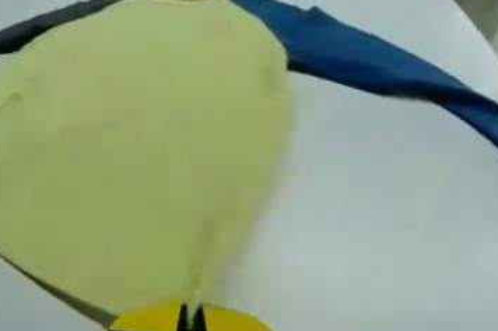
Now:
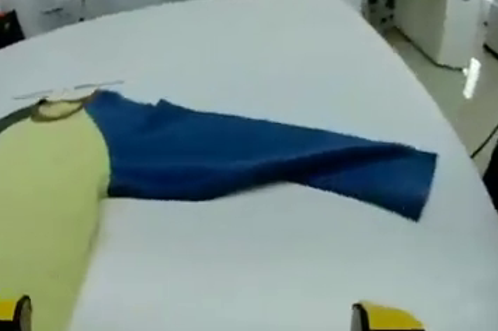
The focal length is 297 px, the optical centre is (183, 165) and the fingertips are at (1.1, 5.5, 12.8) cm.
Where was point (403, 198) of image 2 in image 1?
out of view
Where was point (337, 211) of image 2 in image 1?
[472, 136]
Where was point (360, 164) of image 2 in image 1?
[479, 108]
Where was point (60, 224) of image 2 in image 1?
[241, 86]
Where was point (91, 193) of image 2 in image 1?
[273, 62]
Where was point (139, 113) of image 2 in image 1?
[289, 11]
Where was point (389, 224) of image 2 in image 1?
out of view
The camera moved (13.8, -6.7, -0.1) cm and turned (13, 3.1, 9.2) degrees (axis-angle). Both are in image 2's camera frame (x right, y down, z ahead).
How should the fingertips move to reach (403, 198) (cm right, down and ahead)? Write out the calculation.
Same point in image 1: out of view, so can't triangulate
Estimated depth ≈ 19.0 cm
Right of the camera ≈ 17.7 cm
Down from the camera ≈ 2.7 cm
From the fingertips = (right, down, depth) − fingertips = (17.7, 2.7, 19.0) − (1.1, 5.5, 12.8) = (16.6, -2.8, 6.2) cm
Would the fingertips close on that exact spot? no
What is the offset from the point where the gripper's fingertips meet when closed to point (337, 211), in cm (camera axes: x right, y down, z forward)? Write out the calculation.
Same point in image 1: (472, 136)
Lens distortion: too large to triangulate
Estimated depth ≈ 20.2 cm
Right of the camera ≈ 11.7 cm
Down from the camera ≈ 3.5 cm
From the fingertips = (right, down, depth) − fingertips = (11.7, 3.5, 20.2) − (1.1, 5.5, 12.8) = (10.6, -2.0, 7.4) cm
Would the fingertips close on that exact spot? no
